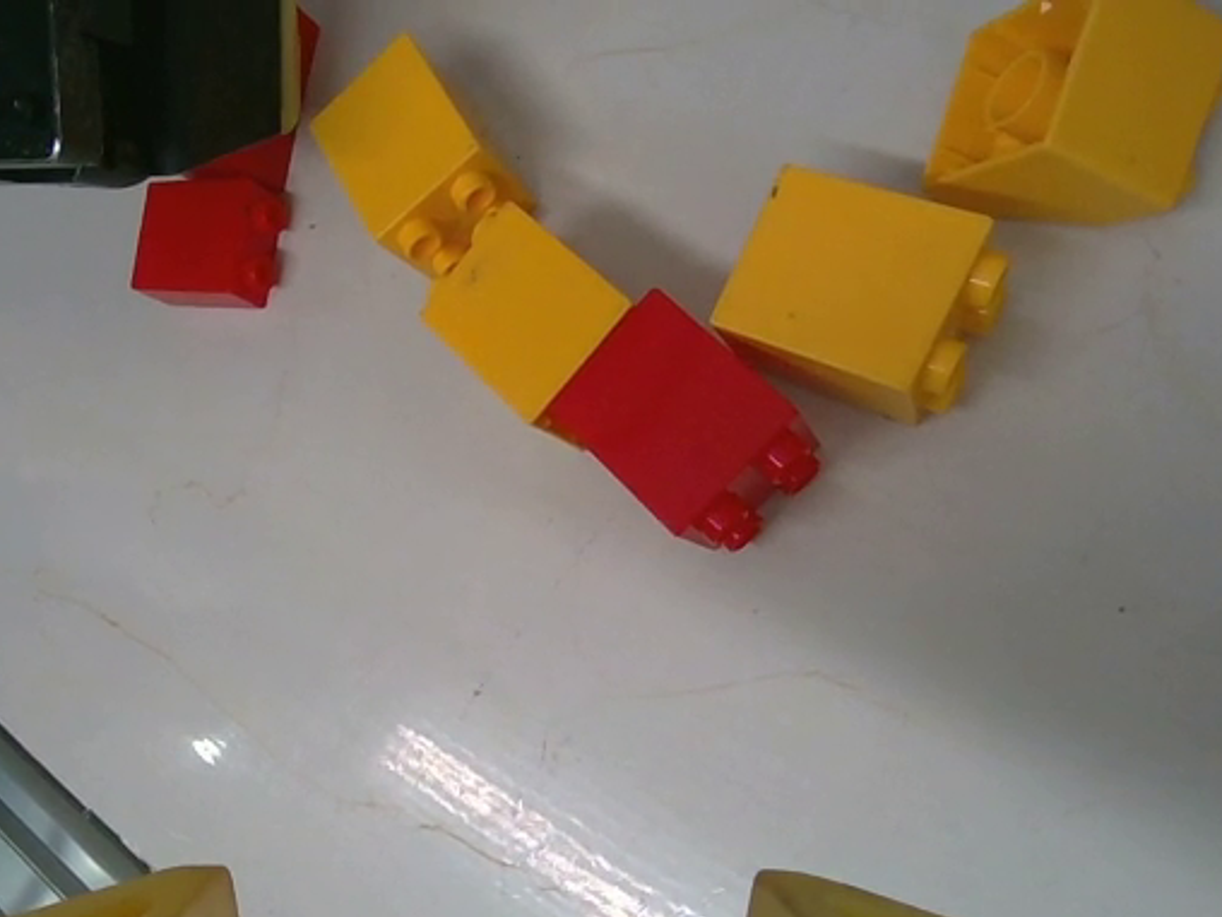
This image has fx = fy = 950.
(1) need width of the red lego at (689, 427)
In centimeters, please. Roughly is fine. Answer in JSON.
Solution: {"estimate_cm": 3}
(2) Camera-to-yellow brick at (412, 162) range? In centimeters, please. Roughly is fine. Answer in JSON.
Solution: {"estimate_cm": 21}
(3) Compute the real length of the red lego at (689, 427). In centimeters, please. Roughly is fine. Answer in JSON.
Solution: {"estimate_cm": 4}
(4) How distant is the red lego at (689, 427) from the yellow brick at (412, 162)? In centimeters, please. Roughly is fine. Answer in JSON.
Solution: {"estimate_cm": 9}
